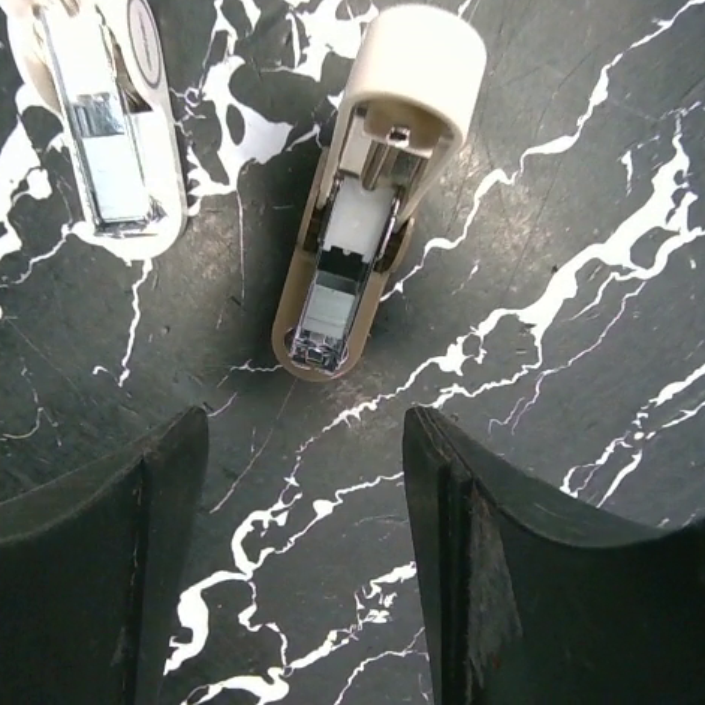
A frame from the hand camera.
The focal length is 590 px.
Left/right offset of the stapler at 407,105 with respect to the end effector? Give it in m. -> About 0.019 m right.
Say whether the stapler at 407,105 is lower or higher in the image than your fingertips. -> The stapler at 407,105 is higher in the image.
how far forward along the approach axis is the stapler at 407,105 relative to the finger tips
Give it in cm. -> 0.8 cm ahead.
